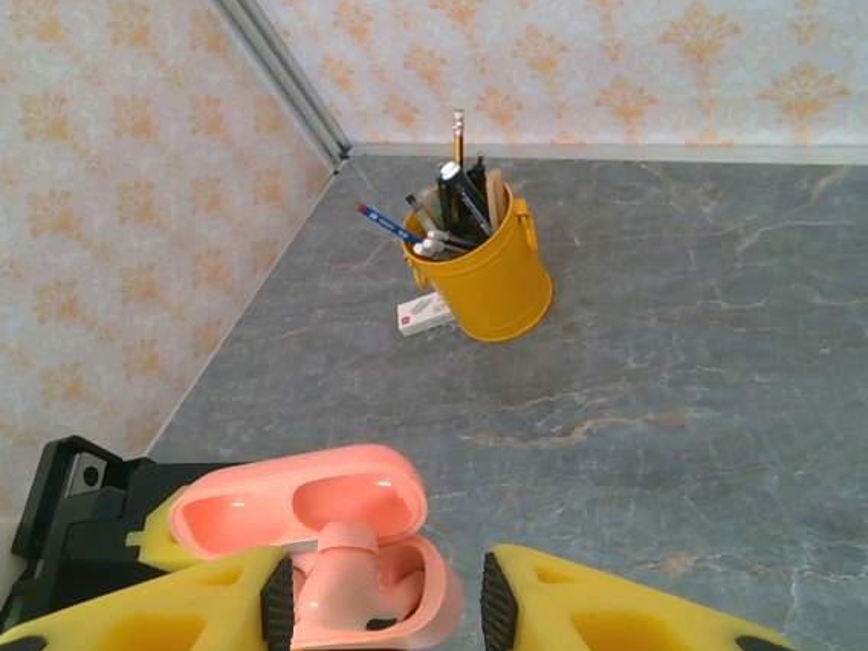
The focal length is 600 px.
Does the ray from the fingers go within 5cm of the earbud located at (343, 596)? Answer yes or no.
yes

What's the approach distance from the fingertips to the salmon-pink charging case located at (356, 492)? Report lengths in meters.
around 0.033m

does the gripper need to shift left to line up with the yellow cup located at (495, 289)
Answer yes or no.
no

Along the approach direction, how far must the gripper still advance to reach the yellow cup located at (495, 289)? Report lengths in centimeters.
around 38.6cm

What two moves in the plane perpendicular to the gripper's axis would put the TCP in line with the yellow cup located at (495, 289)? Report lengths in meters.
right by 0.089m, down by 0.097m

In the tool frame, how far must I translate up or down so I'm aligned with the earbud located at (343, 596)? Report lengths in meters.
down by 0.028m

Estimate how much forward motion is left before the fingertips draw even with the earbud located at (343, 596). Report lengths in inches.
around 0.8in

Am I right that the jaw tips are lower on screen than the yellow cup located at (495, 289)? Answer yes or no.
yes

